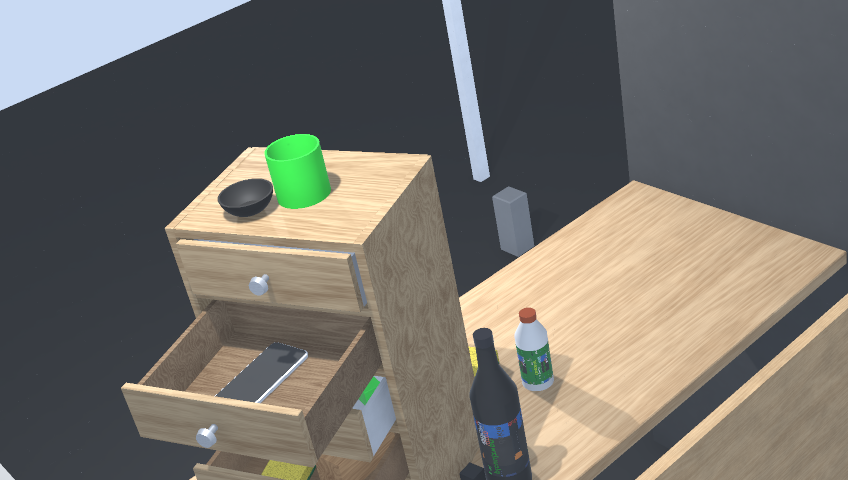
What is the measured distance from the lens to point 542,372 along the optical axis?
2.03 meters

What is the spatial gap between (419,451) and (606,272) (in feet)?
2.47

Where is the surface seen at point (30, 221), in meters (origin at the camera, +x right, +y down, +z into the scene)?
(-1.662, -0.078, 4.797)

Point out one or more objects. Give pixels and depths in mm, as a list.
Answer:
- bottle (497, 415): 1756 mm
- phone (264, 373): 1650 mm

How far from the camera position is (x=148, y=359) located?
12.415 feet

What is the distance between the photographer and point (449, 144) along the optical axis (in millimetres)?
4716

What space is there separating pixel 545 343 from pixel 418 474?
15.66 inches

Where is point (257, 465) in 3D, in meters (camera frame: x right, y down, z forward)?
(-0.267, 0.362, 1.823)

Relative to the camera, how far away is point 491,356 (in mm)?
1727

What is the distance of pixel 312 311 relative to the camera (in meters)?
1.67

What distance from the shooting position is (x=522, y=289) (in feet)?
7.63

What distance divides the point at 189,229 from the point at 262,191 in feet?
0.39

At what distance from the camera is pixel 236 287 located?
64.36 inches

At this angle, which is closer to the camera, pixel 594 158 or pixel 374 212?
pixel 374 212

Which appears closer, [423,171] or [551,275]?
[423,171]

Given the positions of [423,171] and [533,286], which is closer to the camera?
[423,171]

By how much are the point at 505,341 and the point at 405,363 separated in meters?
0.56

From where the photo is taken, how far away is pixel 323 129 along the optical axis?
5053 mm
